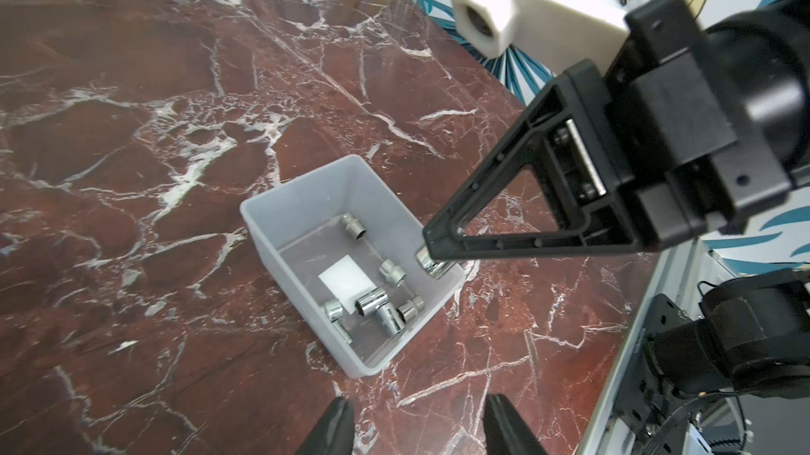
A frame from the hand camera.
**Question:** What advance is still needed to bring the fingertips level with the short socket near (375, 297), in inches? Format: JSON
**Answer:** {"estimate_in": 6.1}

**Question:** Before grasping the short socket near (375, 297), does the gripper need to go left? Format: JSON
**Answer:** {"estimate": true}

**Question:** What lateral offset separates the silver socket near (357, 230) from the gripper's fingertips, in inches? Format: JSON Use signs: + is left.
**Answer:** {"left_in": 2.4}

**Question:** How much approach distance remains between the fingertips and the silver socket near (357, 230), in inches? Format: JSON
**Answer:** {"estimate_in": 8.3}

